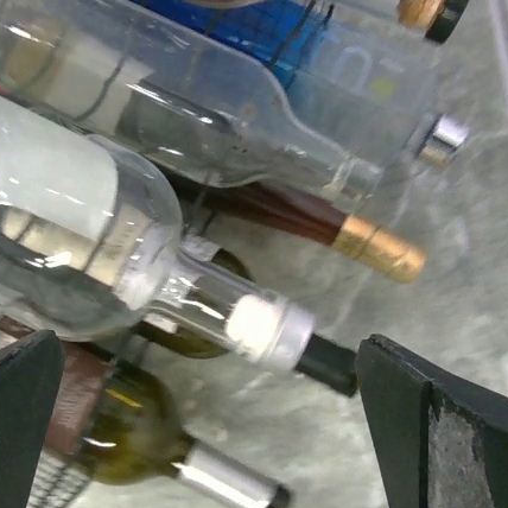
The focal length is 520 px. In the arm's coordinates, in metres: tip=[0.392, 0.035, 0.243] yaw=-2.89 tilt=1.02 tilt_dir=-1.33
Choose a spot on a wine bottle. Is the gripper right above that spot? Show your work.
Wine bottle: at (133, 445)
Spot straight below the gripper: (213, 354)
Error right in the image ≈ -0.048 m
Error up in the image ≈ -0.055 m
Image right, in the arm's axes = (cos(yaw), sin(yaw)) = (cos(-2.89), sin(-2.89)) = (-0.969, -0.249)
Image up, in the arm's axes = (-sin(yaw), cos(yaw)) = (0.249, -0.969)
Move = error right * image right + error up * image up = -0.048 * (-0.969, -0.249) + (-0.055) * (0.249, -0.969) = (0.033, 0.065) m
Goal = tip + move = (0.392, 0.035) + (0.033, 0.065) = (0.425, 0.100) m
Length of the move = sqrt(0.033^2 + 0.065^2) = 0.073 m
Lined up (within 0.02 m)? 0.073 >= 0.02, so no
